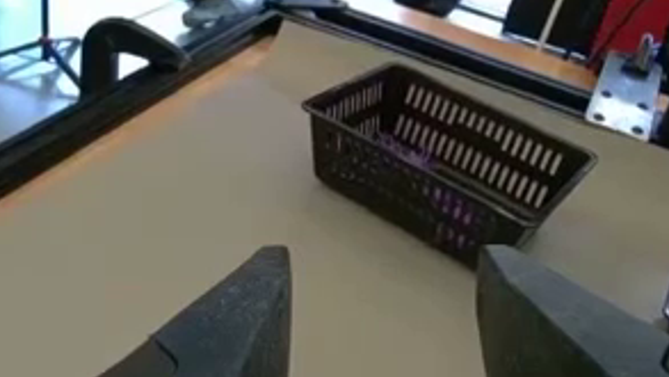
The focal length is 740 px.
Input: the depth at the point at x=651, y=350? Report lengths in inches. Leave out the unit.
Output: 2.9
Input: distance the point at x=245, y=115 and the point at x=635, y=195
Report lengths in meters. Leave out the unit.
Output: 0.282
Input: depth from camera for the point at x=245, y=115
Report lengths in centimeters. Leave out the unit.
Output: 52.1
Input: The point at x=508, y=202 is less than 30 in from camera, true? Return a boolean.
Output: True
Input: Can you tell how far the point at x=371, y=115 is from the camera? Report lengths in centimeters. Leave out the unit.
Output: 52.2
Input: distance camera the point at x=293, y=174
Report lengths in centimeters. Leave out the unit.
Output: 47.4
